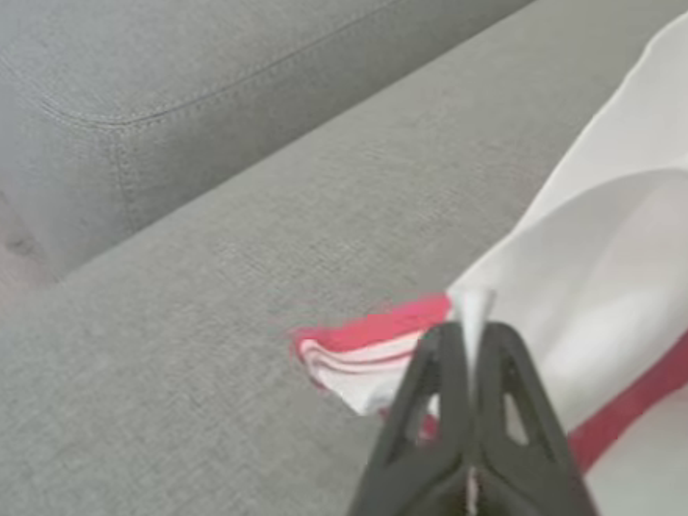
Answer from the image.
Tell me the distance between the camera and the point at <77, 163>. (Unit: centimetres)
Around 50.7 cm.

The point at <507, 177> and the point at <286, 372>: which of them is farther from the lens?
The point at <507, 177>.

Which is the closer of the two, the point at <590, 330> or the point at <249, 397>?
The point at <590, 330>.

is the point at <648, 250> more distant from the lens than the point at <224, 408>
Nope.

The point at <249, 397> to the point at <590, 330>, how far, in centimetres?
Around 16.3 cm.

